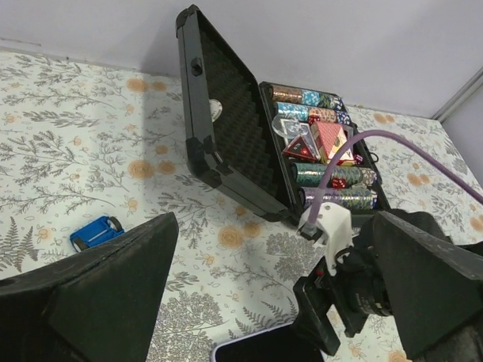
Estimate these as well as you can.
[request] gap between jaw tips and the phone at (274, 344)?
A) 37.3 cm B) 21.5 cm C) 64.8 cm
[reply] A
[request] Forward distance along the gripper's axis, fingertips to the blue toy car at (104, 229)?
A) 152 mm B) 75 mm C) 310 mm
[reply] A
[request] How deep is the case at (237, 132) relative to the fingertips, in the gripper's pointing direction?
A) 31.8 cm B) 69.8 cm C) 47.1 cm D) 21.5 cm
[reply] A
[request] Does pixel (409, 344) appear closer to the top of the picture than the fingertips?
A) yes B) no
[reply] B
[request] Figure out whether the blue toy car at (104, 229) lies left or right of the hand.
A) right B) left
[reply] B
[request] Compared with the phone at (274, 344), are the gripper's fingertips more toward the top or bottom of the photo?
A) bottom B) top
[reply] B
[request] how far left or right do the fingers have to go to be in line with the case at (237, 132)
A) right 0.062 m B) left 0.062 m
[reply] B
